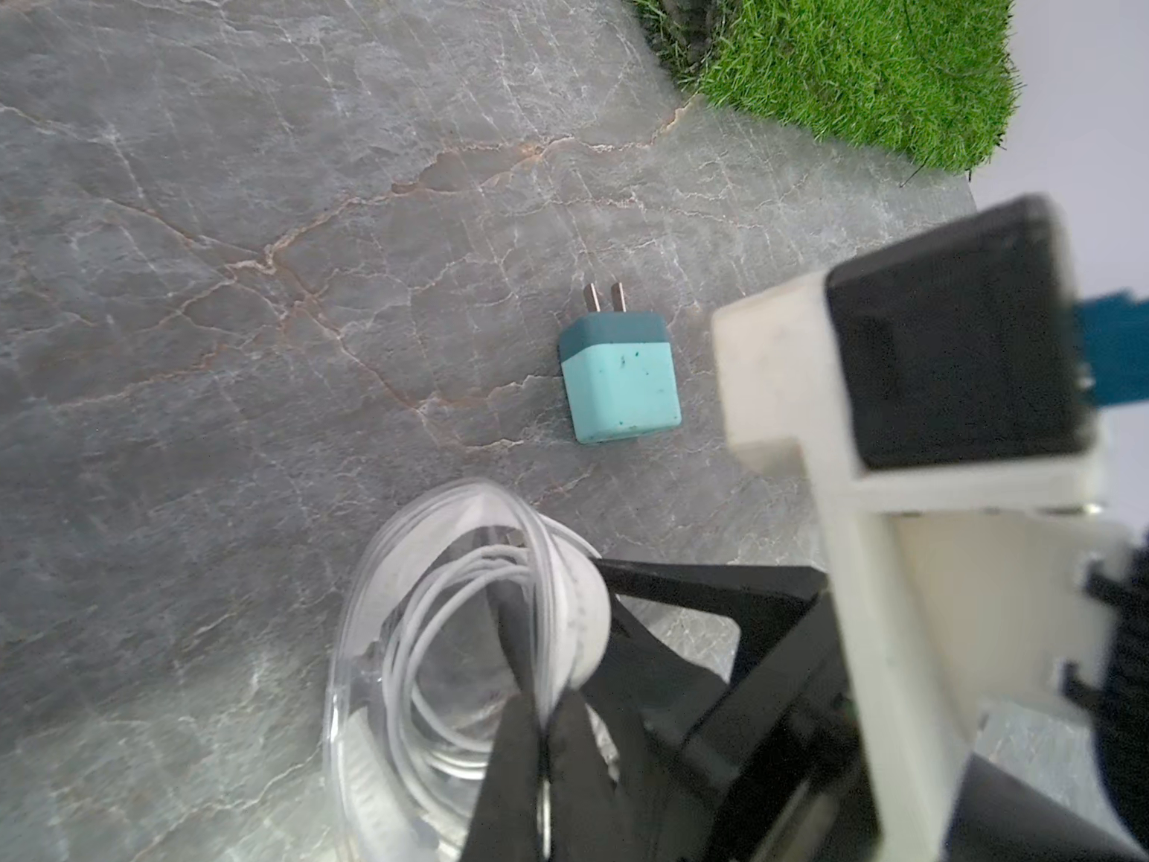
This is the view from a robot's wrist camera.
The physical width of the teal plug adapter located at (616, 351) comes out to 4.4cm.
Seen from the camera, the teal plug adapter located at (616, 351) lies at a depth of 19.2cm.
